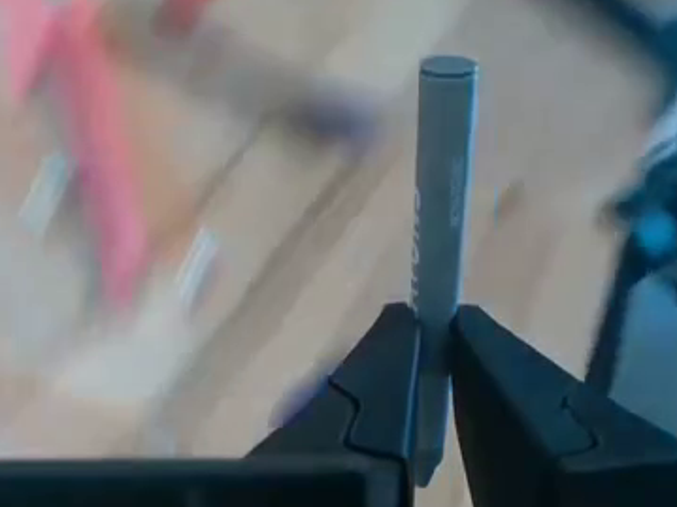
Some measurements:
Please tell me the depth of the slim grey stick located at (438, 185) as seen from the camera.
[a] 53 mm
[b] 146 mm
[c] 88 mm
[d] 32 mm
c
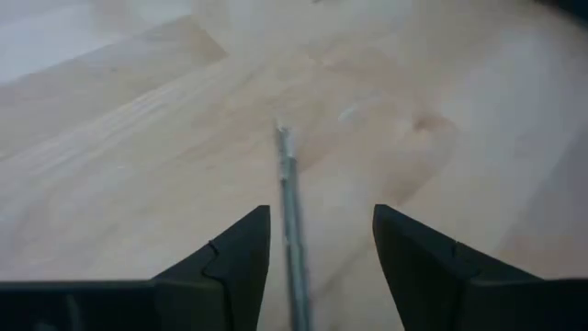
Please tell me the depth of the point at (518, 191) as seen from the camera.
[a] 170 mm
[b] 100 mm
a
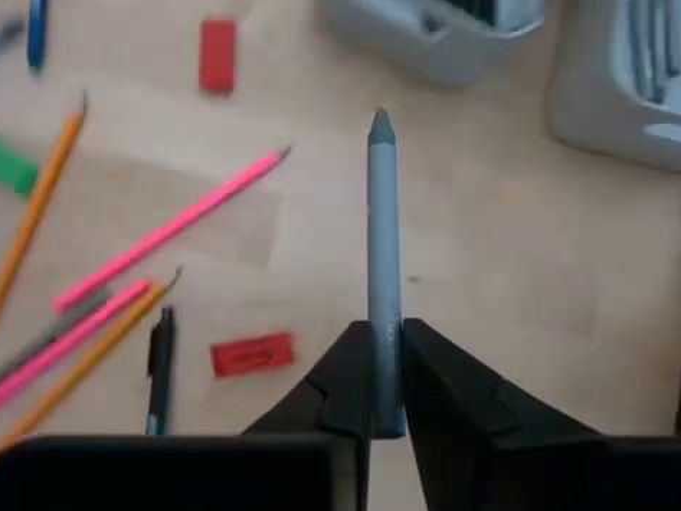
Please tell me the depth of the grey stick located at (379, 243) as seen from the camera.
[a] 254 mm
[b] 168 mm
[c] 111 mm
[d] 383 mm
c
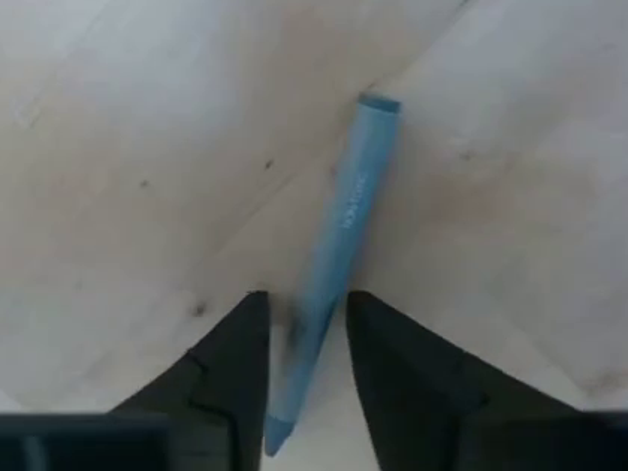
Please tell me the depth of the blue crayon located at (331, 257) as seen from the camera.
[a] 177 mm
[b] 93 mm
b
